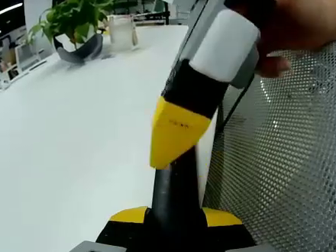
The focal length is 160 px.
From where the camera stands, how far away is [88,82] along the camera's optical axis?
0.345 metres

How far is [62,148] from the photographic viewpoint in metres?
0.187

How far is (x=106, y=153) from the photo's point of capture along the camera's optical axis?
179mm

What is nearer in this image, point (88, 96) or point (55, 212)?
point (55, 212)

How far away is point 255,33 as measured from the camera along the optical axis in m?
0.051

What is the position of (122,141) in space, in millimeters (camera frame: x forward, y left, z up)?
(193, 56, -19)

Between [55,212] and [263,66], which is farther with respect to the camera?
[55,212]

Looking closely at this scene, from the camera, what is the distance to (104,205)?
13.0cm

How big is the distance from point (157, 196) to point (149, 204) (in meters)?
0.023

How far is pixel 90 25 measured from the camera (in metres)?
0.465

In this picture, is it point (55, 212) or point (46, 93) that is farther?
point (46, 93)

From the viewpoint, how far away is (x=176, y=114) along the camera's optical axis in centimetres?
7.3

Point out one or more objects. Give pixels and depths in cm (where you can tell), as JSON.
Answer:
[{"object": "white table", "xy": [53, 153], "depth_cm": 18.0}, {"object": "clear glass container", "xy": [122, 30]}, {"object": "potted plant", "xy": [77, 23], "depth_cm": 42.7}, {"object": "remote control", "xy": [172, 210], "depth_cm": 10.2}]

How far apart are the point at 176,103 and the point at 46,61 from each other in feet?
3.253

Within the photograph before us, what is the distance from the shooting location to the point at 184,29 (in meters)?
0.895

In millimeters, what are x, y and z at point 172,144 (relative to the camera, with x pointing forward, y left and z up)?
(83, -3, -9)

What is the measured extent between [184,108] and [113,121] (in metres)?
0.176

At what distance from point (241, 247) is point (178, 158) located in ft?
0.291
